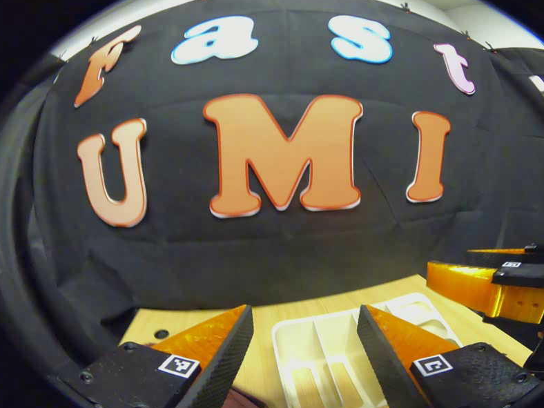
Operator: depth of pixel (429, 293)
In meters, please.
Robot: 0.60 m
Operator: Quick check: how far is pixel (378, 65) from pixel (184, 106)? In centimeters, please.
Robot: 53 cm
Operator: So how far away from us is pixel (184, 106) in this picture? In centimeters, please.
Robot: 46 cm
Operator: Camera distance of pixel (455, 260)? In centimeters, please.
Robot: 68 cm
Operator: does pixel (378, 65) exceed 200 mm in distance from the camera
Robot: Yes
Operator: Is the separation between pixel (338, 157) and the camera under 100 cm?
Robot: Yes
